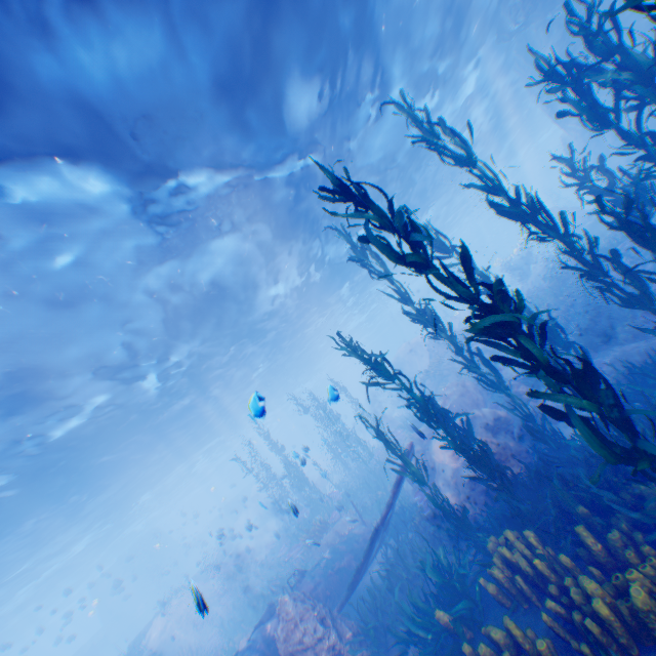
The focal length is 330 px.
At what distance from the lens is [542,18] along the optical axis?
1586 cm

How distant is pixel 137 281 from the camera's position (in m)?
11.5

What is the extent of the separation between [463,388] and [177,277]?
13.5 metres

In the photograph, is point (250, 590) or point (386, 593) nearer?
point (386, 593)

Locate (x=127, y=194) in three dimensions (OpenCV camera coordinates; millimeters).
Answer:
(-5422, -3619, 8875)

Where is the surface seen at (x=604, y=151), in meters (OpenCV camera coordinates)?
(19.33, -12.37, 22.95)

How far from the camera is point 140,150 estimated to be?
8266mm

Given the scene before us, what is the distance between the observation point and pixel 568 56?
6504mm

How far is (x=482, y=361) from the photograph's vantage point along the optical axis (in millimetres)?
8164

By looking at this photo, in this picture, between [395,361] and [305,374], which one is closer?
[395,361]

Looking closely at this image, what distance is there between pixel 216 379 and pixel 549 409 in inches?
927

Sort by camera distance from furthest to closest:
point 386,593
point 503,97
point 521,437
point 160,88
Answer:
point 503,97 → point 521,437 → point 386,593 → point 160,88

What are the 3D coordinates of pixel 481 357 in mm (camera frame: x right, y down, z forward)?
(3821, 729, 8180)

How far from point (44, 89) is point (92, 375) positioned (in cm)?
1082

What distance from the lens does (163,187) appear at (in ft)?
31.1

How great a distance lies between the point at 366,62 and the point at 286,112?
3640 mm

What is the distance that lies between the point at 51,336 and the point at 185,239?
5.27 meters

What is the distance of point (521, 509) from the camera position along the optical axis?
6.09 meters

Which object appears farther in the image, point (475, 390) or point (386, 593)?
point (475, 390)

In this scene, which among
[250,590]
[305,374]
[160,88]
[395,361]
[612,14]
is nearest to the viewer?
[612,14]

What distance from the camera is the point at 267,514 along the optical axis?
40.0 metres

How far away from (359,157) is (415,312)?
413 inches

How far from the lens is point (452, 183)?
30.2 metres
